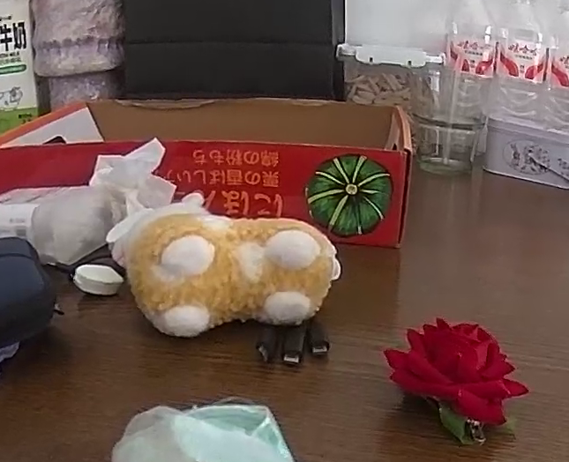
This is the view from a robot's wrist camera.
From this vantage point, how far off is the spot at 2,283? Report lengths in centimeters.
30.5
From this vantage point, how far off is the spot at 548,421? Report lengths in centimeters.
27.3
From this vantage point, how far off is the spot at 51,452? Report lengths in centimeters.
24.0
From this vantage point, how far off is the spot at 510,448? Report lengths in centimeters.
25.3
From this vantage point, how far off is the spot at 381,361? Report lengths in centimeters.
31.6
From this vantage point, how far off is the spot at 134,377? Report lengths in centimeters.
29.6
